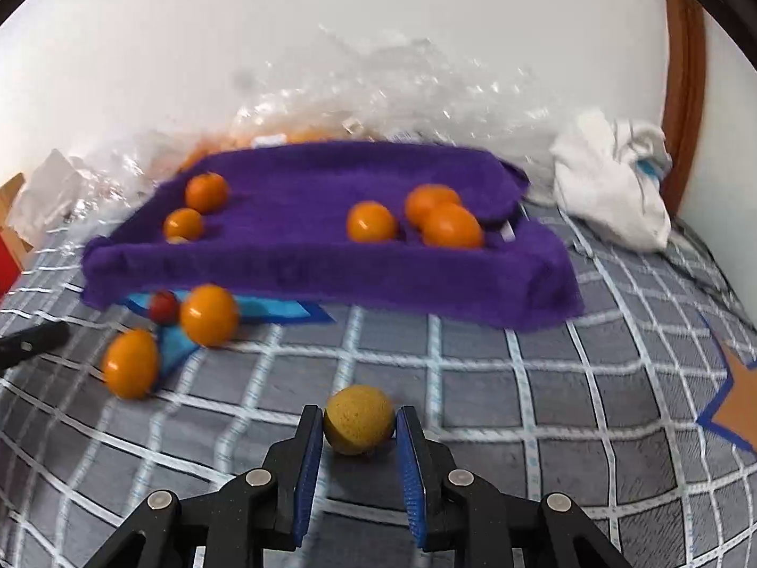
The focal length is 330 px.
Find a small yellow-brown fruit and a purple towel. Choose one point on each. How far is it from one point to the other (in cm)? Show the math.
Small yellow-brown fruit: at (360, 420), depth ~ 11.1 cm
Purple towel: at (332, 257), depth ~ 17.2 cm
Difference across the image ~ 7.2 cm
Depth difference = 17.2 - 11.1 = 6.1 cm
Distance = sqrt(difference across the image**2 + depth difference**2) = sqrt(7.2**2 + 6.1**2) = 9.4 cm
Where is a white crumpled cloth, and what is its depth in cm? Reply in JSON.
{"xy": [614, 182], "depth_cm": 19.3}
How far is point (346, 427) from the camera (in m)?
0.111
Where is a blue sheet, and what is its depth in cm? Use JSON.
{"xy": [279, 311], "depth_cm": 18.8}
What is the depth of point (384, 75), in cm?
33.9
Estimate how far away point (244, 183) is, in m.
0.316
